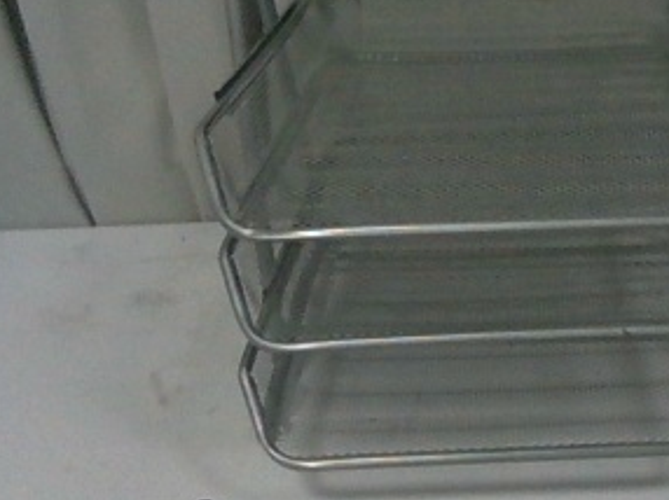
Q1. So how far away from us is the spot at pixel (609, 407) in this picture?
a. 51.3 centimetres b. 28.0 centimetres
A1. a. 51.3 centimetres

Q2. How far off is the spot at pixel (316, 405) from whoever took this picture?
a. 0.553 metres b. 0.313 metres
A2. a. 0.553 metres

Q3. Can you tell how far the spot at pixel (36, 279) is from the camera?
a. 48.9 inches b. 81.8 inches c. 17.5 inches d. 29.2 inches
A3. d. 29.2 inches

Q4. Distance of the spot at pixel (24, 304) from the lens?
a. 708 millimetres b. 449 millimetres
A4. a. 708 millimetres

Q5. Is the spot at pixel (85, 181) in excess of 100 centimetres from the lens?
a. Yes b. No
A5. b. No

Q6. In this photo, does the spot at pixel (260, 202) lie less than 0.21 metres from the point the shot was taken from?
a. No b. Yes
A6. a. No

